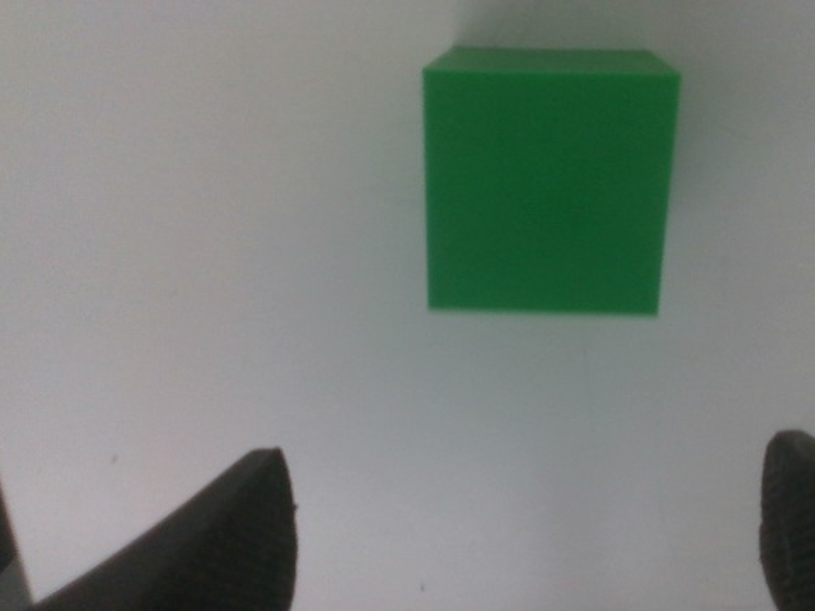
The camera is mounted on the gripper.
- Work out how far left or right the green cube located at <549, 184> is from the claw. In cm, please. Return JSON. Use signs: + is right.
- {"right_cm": 0.3}
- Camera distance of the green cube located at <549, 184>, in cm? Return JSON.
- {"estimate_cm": 14.8}
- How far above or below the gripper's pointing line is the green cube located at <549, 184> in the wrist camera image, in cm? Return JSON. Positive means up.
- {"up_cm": 3.8}
